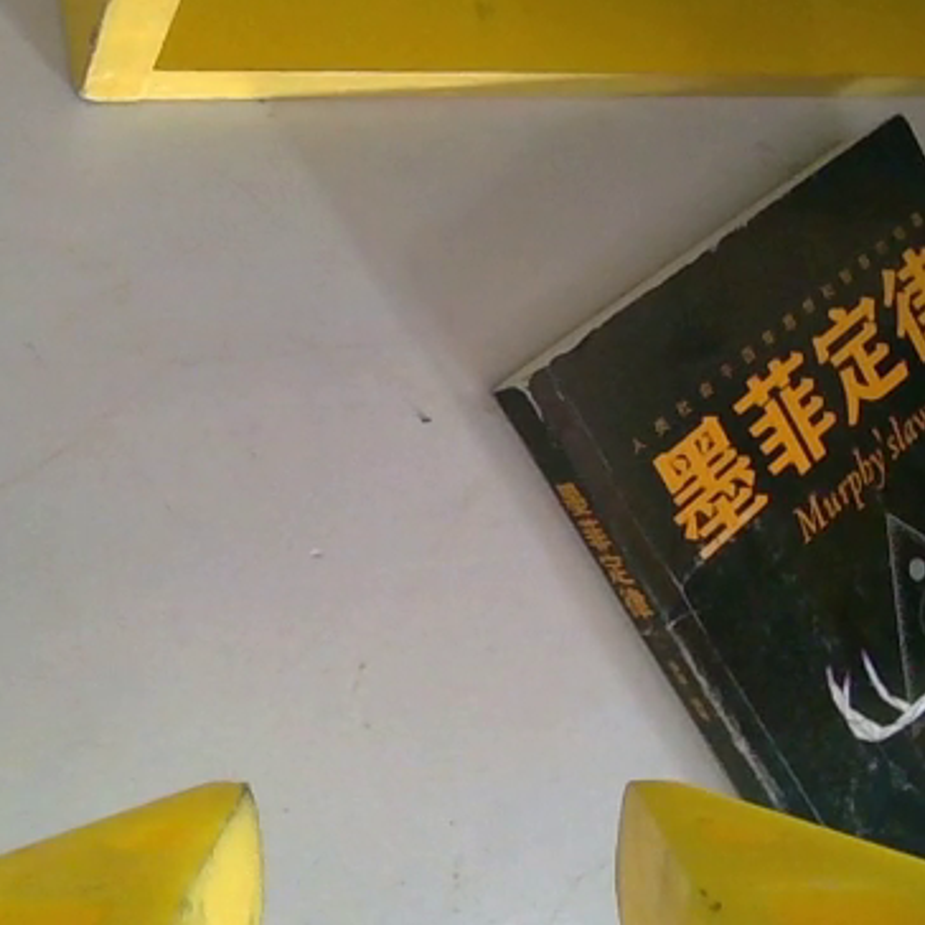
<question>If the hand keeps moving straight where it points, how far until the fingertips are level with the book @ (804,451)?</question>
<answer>About 154 mm</answer>
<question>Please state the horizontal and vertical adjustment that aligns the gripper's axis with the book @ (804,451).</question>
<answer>Right 91 mm, down 32 mm</answer>
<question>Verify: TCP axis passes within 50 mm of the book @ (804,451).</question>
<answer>Nope</answer>
